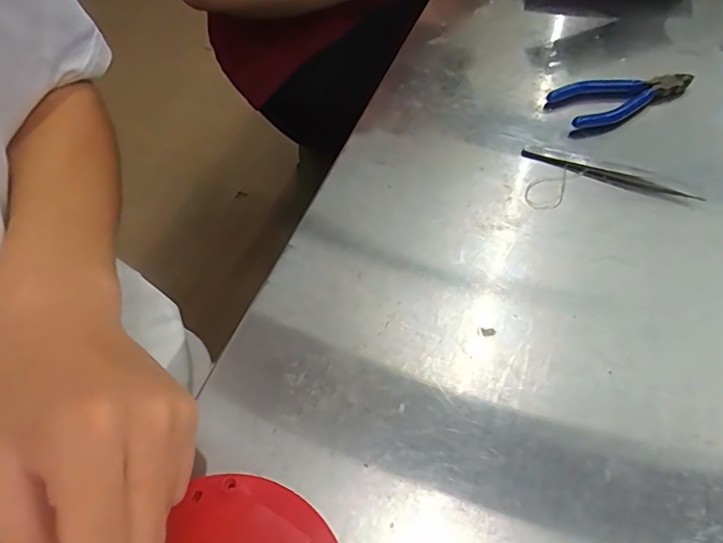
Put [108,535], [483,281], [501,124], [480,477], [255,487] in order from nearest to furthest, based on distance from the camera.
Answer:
1. [108,535]
2. [255,487]
3. [483,281]
4. [501,124]
5. [480,477]

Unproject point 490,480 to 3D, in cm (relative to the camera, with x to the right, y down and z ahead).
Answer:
(16.0, 25.8, 64.8)

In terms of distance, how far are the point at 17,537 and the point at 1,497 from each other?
15 mm

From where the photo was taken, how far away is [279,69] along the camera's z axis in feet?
2.173

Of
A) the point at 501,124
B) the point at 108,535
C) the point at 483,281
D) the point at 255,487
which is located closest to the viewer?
the point at 108,535

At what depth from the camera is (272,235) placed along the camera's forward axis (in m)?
1.305

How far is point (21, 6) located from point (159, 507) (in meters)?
0.264

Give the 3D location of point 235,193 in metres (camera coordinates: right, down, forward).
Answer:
(-0.333, -0.207, 1.381)

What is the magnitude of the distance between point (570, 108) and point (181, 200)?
1.171 meters

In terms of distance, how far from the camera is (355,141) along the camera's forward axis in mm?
413

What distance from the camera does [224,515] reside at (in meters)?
0.251

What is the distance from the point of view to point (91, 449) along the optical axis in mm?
171

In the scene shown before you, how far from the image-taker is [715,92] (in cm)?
44.6

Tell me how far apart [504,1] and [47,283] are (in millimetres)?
529

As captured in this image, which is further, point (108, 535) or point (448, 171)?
point (448, 171)

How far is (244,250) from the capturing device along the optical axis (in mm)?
1322

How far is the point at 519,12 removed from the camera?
54.6cm

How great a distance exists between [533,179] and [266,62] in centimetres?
41.8

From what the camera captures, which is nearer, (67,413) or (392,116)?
(67,413)

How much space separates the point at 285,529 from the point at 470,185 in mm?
256

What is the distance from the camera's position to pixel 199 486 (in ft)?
0.859

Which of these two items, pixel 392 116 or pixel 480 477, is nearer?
pixel 392 116

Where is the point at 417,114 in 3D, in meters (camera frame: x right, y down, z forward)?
(0.047, -0.132, 0.439)
